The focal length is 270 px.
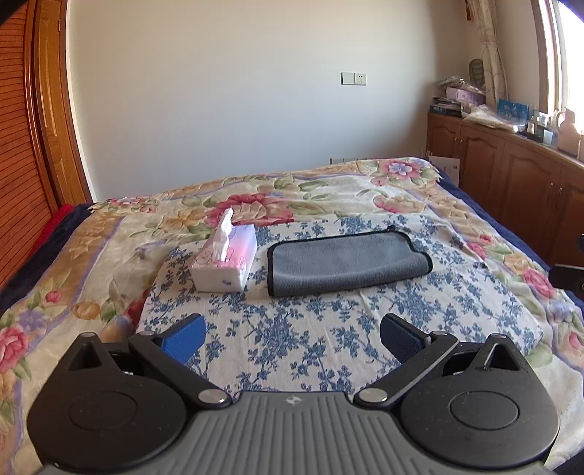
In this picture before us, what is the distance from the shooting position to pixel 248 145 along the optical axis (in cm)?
158.3

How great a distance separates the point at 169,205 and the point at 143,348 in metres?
0.875

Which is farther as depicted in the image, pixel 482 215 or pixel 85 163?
pixel 85 163

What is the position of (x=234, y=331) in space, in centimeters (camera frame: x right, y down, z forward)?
(-8.6, 11.3, 37.2)

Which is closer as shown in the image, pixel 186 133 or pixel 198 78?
pixel 198 78

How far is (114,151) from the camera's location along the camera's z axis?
1.420m

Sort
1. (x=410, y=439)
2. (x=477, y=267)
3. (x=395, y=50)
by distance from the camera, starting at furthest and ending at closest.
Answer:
(x=395, y=50) > (x=477, y=267) > (x=410, y=439)

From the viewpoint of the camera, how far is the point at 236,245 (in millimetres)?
474

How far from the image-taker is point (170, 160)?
1.543 meters

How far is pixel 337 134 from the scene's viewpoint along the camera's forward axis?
1.618m

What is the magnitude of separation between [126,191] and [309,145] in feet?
4.227

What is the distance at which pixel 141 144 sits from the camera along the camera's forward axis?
1.442 m

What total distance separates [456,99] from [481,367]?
6.106ft

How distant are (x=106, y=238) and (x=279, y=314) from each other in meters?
0.577

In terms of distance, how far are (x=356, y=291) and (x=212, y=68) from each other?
1.543 metres

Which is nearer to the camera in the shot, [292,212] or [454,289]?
[454,289]

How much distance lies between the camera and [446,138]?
57.71 inches

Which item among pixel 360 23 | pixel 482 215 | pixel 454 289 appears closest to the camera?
pixel 454 289

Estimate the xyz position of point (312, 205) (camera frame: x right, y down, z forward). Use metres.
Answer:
(0.051, -0.139, 0.788)

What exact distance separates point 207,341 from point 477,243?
2.071 feet

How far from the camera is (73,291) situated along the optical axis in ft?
1.517

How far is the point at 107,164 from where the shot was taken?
4.780ft

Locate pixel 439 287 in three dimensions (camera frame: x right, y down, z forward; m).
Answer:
(0.249, 0.059, 0.418)
